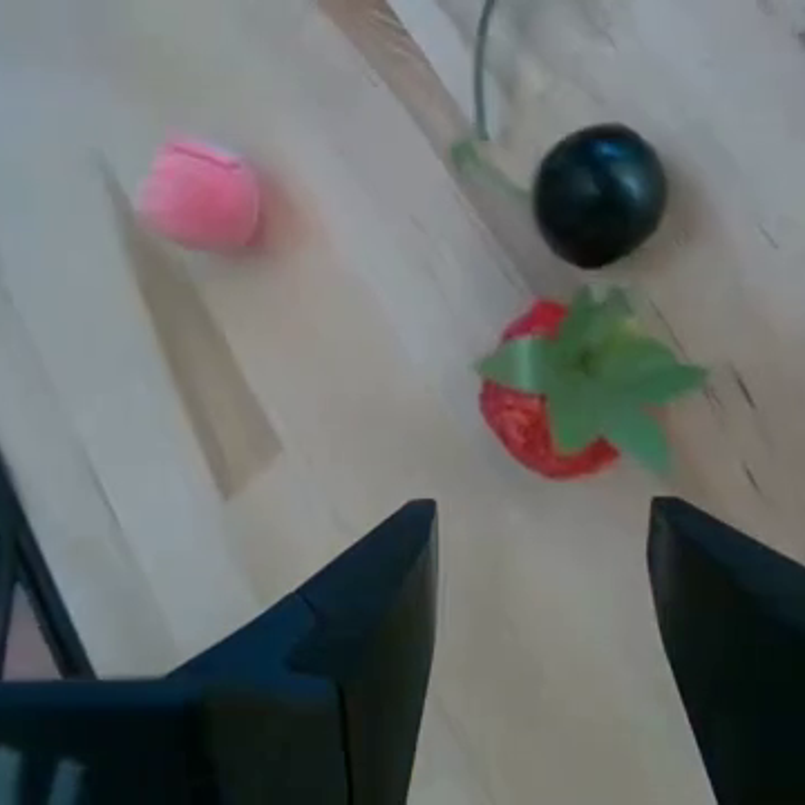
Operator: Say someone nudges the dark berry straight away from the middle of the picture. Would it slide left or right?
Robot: Right
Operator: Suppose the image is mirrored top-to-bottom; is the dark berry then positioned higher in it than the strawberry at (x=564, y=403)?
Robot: No
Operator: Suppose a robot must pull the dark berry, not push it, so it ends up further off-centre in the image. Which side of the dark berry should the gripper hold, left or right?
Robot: Right
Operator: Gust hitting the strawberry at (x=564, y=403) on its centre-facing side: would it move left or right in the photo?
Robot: Right
